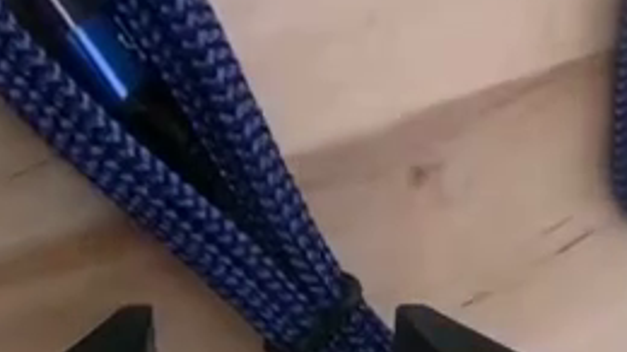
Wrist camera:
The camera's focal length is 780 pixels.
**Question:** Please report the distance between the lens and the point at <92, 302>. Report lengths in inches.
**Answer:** 4.4 inches

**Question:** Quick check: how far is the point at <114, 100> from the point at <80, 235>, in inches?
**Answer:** 0.9 inches

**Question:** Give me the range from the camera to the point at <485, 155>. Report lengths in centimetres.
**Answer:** 14.5 centimetres

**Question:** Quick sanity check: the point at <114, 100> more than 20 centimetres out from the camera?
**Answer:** nope

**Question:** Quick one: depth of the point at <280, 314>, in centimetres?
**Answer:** 11.2 centimetres

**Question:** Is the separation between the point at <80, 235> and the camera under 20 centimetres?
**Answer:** yep

